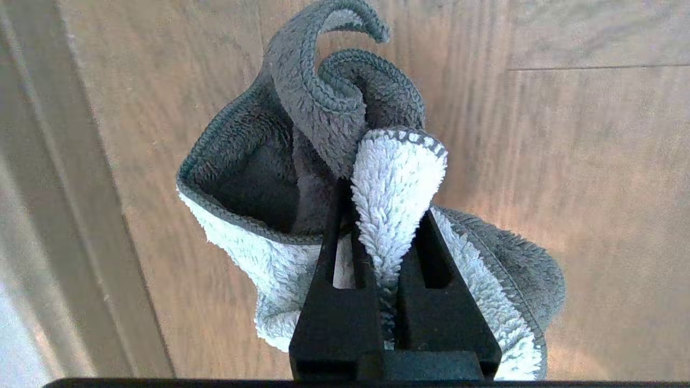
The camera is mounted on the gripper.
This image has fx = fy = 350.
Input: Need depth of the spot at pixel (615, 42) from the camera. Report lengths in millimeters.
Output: 157 mm
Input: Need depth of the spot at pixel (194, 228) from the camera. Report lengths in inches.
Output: 9.3 in
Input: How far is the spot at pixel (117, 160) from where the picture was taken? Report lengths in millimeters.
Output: 223 mm
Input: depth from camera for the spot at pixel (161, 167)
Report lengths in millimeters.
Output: 220 mm
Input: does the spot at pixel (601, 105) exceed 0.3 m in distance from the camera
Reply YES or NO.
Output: NO
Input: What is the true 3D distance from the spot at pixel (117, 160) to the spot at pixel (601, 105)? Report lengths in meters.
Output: 0.275 m
